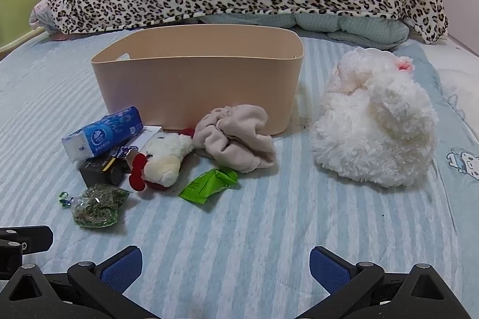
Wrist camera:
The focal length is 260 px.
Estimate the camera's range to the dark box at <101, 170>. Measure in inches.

About 10.7 inches

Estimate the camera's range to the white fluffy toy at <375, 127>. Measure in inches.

About 10.1 inches

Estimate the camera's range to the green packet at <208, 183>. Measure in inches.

About 10.6 inches

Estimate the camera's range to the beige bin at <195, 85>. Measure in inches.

About 11.6 inches

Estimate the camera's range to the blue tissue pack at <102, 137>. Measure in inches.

About 10.9 inches

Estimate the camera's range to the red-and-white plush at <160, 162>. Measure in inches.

About 10.3 inches

